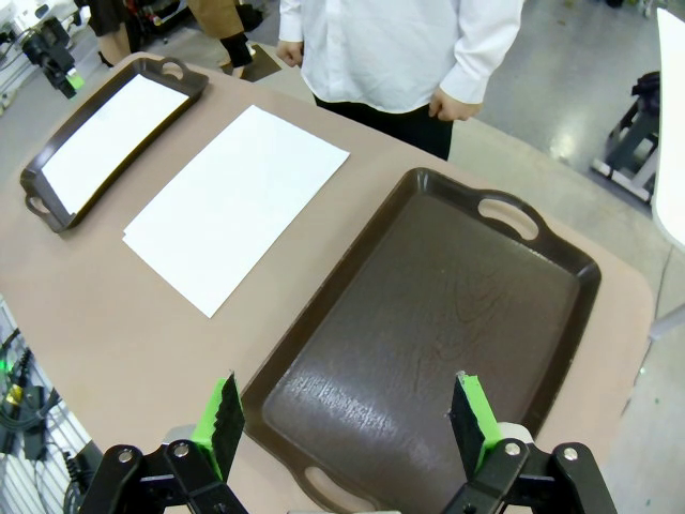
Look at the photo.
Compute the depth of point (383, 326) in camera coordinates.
43.0 cm from the camera.
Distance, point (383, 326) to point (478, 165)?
Approximately 119.0 cm.
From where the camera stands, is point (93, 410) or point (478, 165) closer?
It's point (93, 410).
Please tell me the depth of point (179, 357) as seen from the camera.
Around 47.8 cm.
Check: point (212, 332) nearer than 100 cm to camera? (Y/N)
Y.
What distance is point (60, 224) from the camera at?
Estimated at 55.6 cm.
